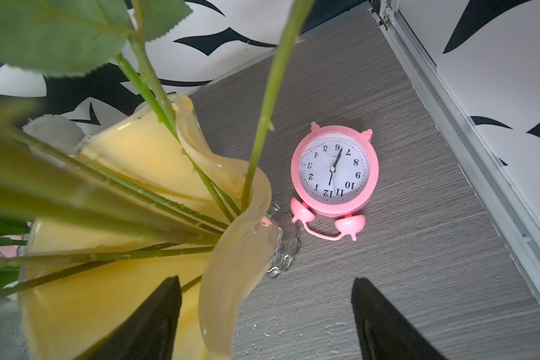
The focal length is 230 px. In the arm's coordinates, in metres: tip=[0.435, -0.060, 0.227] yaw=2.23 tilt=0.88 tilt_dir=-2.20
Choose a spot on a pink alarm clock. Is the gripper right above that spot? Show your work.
Pink alarm clock: pixel (333, 159)
Where the gripper would land: (332, 265)
Error right in the image: about 0.014 m
Error up in the image: about 0.119 m
Image right, in the arm's axes = (cos(yaw), sin(yaw)) = (cos(2.23), sin(2.23)) = (-0.612, 0.790)
Image up, in the arm's axes = (-sin(yaw), cos(yaw)) = (-0.790, -0.612)
Move = error right * image right + error up * image up = 0.014 * (-0.612, 0.790) + 0.119 * (-0.790, -0.612) = (-0.103, -0.062) m
Goal = tip + move = (0.435, -0.060) + (-0.103, -0.062) = (0.332, -0.122) m
Distance to move = sqrt((-0.103)^2 + (-0.062)^2) = 0.120 m
Lined up (within 0.02 m)? 0.120 >= 0.02, so no
